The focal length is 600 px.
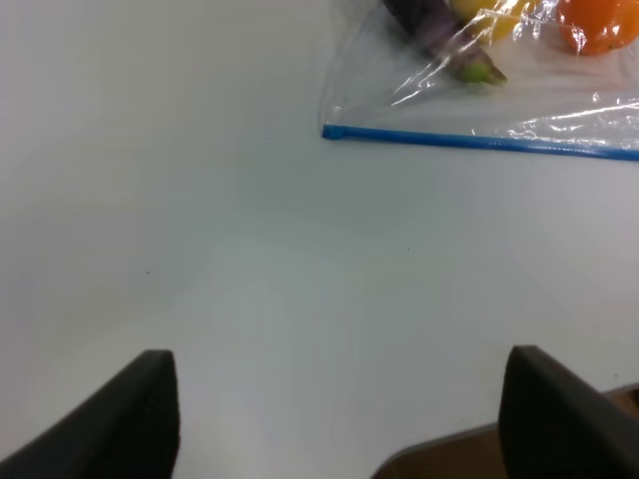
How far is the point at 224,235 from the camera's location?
0.34 m

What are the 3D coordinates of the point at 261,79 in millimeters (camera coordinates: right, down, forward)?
(-43, -110, 407)

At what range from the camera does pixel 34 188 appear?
0.34 m

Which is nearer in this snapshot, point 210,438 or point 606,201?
point 210,438

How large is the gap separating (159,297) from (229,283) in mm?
36

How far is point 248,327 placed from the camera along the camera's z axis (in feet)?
1.01

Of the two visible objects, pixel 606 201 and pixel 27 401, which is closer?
pixel 27 401

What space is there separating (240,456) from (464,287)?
15.0cm

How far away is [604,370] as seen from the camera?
1.061 feet

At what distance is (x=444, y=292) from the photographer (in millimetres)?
334

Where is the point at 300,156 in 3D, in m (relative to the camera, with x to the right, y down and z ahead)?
(-0.016, -0.054, 0.376)

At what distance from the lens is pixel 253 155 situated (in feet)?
1.22

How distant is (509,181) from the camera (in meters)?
0.39

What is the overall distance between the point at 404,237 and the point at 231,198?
10.3 centimetres

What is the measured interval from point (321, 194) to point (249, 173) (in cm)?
4.5

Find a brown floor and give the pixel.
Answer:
(449, 464)

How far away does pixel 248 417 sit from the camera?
28.4 cm
